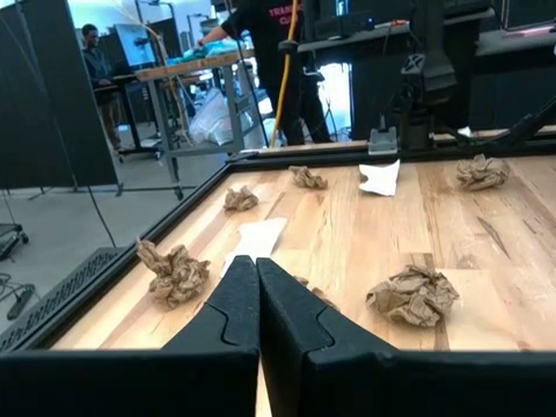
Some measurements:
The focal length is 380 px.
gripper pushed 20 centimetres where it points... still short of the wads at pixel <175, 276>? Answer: Yes
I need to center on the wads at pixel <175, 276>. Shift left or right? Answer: Left!
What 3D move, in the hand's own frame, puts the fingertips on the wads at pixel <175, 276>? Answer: 6.9 centimetres to the left, 15.7 centimetres down and 27.7 centimetres forward
